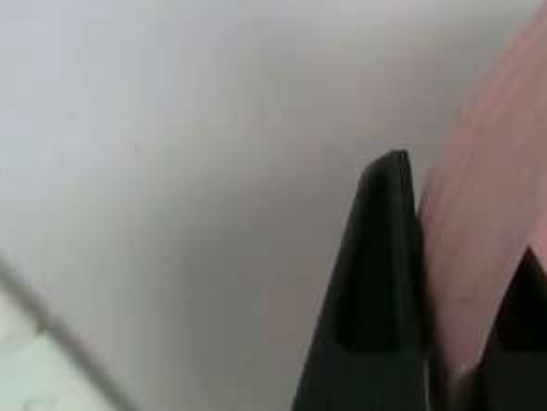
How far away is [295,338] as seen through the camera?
7.68 inches

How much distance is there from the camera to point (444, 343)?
0.247ft

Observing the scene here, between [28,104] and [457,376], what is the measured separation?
0.562ft

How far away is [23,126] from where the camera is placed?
7.94 inches

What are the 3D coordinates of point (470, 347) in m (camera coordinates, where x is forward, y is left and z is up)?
(0.071, -0.024, -0.018)

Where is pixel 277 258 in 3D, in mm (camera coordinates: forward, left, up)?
(200, -2, -18)

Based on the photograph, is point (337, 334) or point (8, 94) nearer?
point (337, 334)

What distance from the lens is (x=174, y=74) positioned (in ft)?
0.70

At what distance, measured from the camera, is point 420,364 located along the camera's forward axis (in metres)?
0.07

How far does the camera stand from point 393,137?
217 millimetres

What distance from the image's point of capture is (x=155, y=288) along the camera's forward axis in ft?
0.64

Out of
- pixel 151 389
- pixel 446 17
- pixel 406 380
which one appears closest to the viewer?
pixel 406 380

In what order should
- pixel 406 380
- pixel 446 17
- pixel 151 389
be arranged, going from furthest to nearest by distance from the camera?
pixel 446 17 → pixel 151 389 → pixel 406 380

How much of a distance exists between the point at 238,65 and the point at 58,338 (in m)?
0.10

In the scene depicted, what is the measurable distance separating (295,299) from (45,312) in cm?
7.3

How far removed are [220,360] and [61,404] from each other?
0.144 ft

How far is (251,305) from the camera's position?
0.20 metres

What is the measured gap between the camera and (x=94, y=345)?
187mm

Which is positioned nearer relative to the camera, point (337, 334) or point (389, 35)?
point (337, 334)

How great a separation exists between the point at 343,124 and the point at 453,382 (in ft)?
0.50

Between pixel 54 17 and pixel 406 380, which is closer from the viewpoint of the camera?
pixel 406 380

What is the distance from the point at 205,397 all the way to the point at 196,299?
3.0cm

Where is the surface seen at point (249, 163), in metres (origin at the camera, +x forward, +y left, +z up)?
(0.208, 0.007, 0.014)
